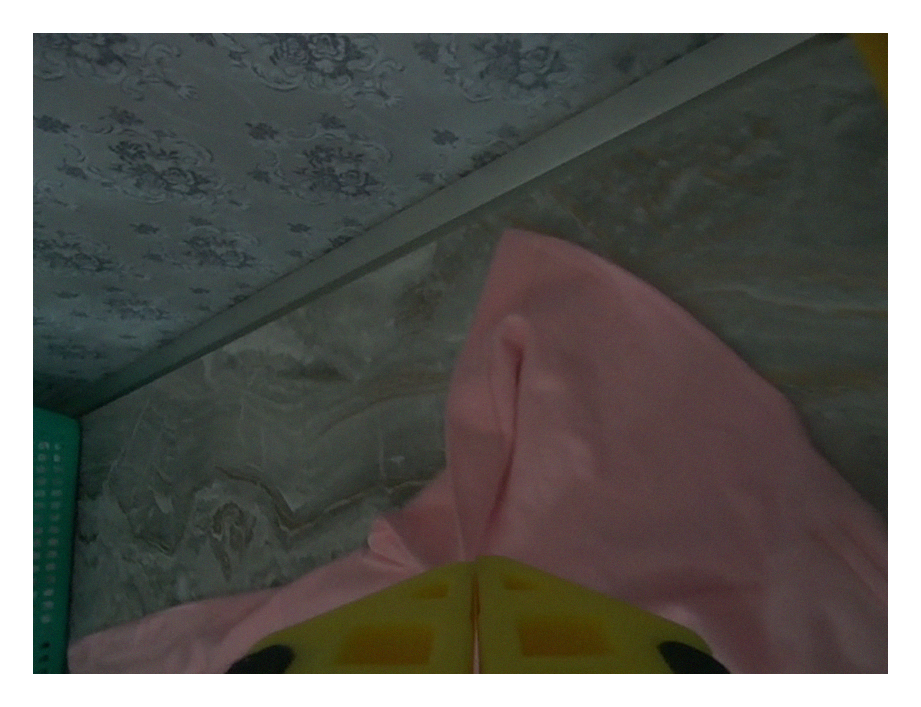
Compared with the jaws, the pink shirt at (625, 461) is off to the right.
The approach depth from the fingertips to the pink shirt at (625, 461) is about 11.1 cm.
